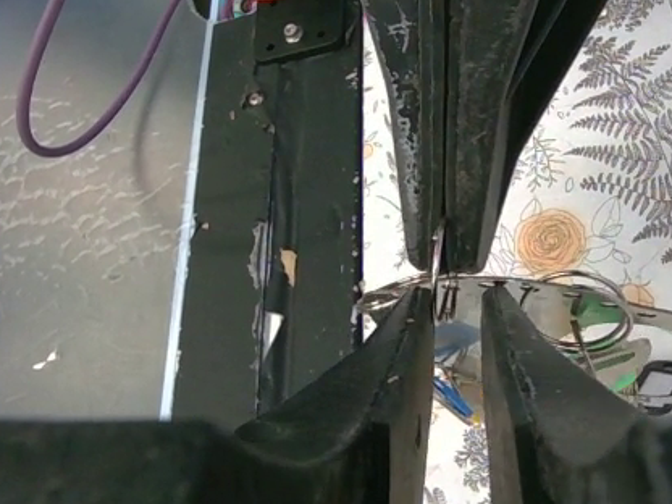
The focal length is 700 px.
### which of the spot at (249, 109) and the spot at (401, 251) does the camera see from farther away
The spot at (249, 109) is the farther one.

### Is the spot at (13, 367) or the spot at (422, 184) the nearer one?
The spot at (422, 184) is closer to the camera.

### Could you estimate how far the spot at (273, 273) is from the camera in centimeters?
That's 45.0cm.

